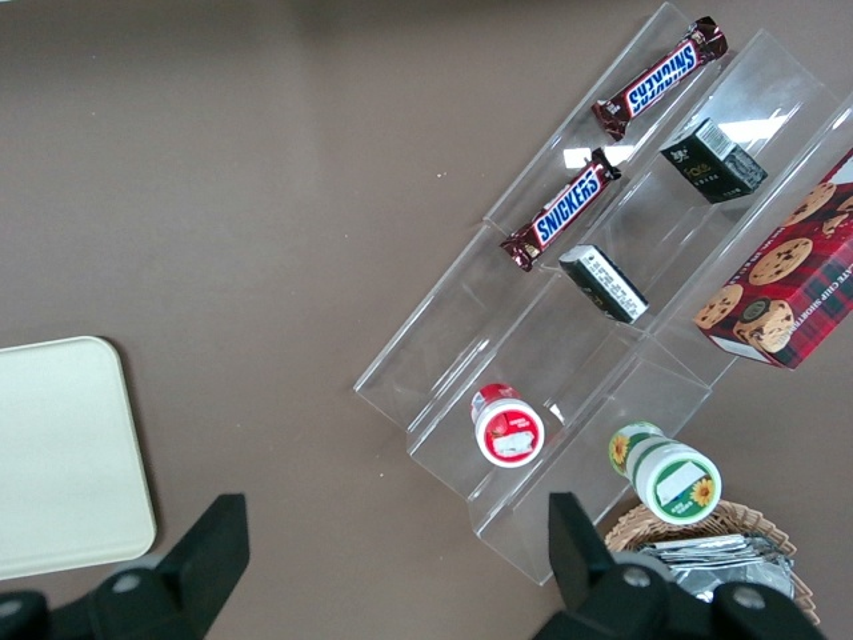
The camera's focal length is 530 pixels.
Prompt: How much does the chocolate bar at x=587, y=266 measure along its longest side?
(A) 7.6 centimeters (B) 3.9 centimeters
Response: (A)

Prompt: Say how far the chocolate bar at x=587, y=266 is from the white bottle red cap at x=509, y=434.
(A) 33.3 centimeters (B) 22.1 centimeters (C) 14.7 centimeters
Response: (C)

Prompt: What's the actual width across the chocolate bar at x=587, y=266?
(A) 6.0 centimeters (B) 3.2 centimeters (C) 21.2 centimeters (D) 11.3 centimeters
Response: (B)

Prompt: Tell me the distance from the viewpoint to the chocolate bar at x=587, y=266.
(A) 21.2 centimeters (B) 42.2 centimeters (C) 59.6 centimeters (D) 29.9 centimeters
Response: (B)

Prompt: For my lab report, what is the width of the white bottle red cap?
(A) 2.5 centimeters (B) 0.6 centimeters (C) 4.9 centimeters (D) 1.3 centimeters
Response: (C)

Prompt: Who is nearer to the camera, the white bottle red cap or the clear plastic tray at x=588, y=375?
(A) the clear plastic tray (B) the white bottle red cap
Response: (B)

